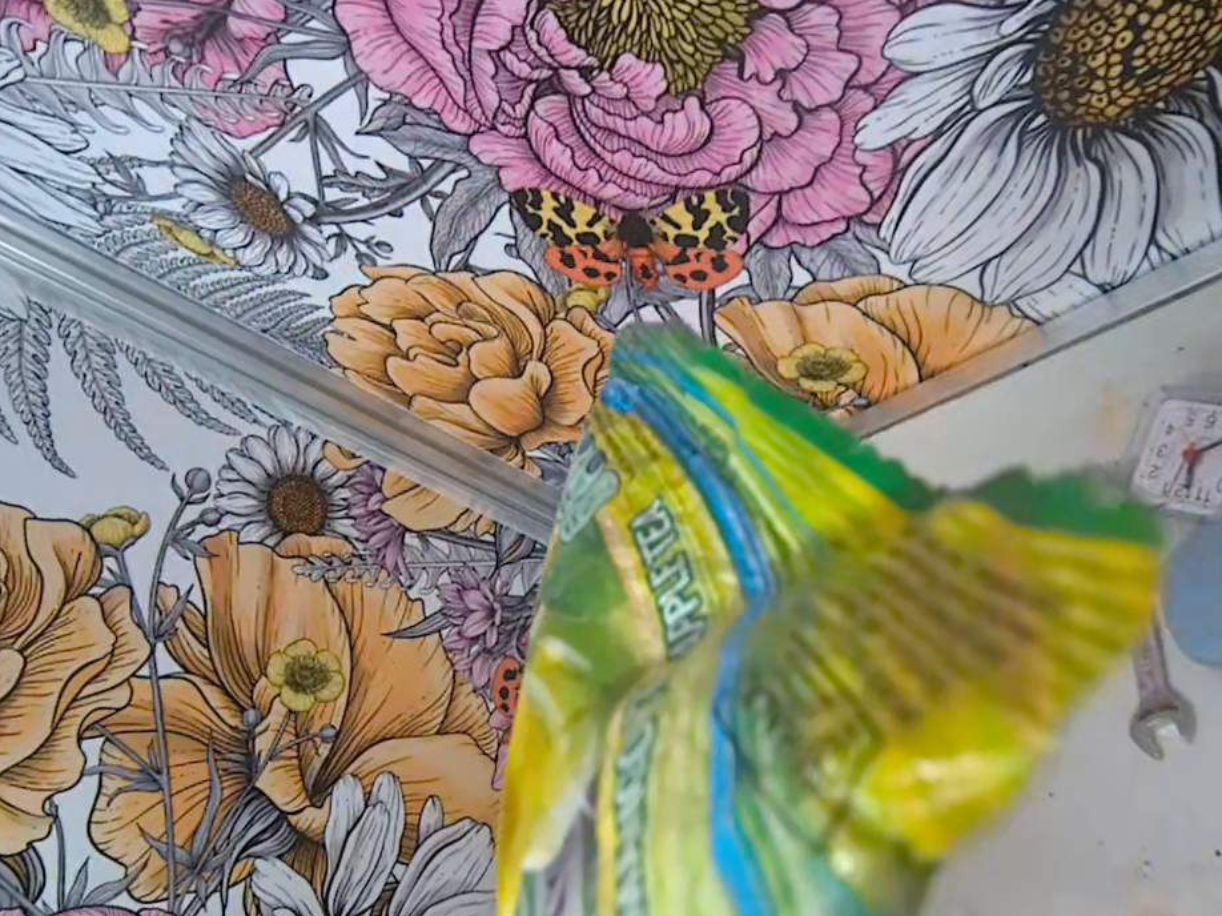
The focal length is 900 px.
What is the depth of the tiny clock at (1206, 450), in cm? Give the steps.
Actual size ~ 5.4 cm
Opposite edges: (1193, 517), (1217, 400)
Apparent size = sqrt((1217 - 1193)**2 + (517 - 400)**2) = 119 px
Depth = focal length * actual size / apparent size = 900 * 5.4 / 119 = 40.8 cm
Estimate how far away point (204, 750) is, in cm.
72.2
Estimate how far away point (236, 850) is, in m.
0.720
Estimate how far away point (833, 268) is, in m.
0.580
